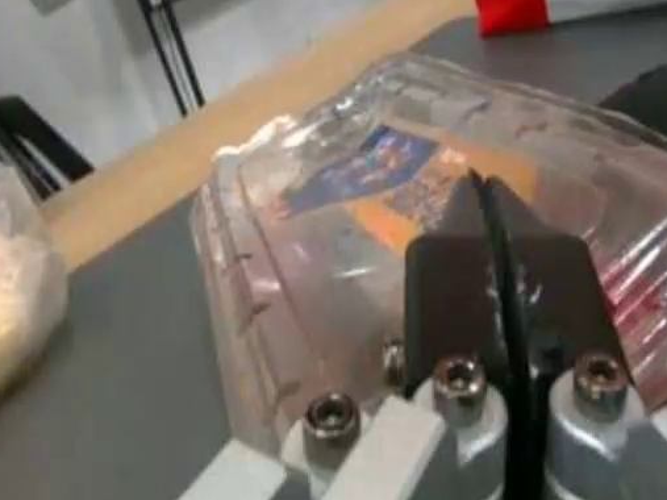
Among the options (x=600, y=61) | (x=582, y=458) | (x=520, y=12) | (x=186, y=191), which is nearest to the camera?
(x=582, y=458)

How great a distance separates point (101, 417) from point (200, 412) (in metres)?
0.04

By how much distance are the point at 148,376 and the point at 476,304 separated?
16.3cm

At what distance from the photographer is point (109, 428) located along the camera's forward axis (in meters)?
0.23

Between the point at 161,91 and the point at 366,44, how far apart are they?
7.841 feet

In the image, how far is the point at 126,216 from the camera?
43.9 cm

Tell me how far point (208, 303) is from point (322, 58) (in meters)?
0.36

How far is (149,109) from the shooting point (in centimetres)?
279.6

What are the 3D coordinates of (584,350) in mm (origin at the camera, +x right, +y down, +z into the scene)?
(41, 12, 99)

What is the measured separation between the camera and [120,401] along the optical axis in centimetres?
23.6

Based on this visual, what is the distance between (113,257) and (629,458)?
0.33m

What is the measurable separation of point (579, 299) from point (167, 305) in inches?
8.18

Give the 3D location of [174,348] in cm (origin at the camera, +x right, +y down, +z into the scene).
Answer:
(-5.8, 2.7, 25.0)

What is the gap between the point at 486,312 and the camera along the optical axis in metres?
0.11

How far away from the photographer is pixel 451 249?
0.12 m

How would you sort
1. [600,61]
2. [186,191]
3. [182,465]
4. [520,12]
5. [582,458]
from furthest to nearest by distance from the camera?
[186,191]
[520,12]
[600,61]
[182,465]
[582,458]

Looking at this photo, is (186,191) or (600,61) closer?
(600,61)

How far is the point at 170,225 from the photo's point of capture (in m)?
0.38

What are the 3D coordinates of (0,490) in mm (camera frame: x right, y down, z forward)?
(-106, 58, 225)

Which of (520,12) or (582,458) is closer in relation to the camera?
(582,458)

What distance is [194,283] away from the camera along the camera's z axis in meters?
0.29

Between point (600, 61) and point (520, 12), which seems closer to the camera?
point (600, 61)

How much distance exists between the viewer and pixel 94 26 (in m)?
2.67
